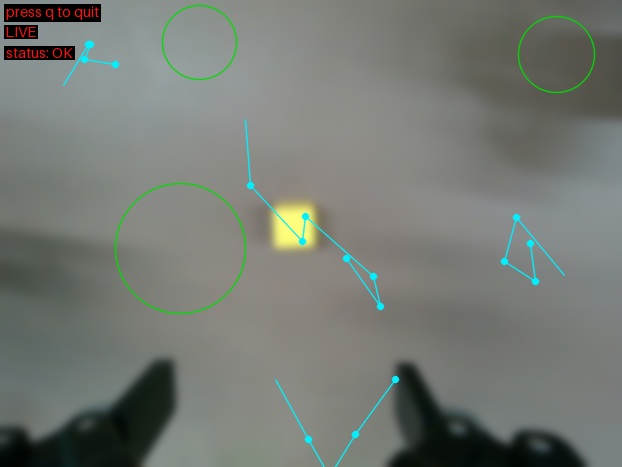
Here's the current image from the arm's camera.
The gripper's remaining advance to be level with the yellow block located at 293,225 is 0.299 meters.
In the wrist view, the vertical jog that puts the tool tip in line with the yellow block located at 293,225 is 0.037 meters up.
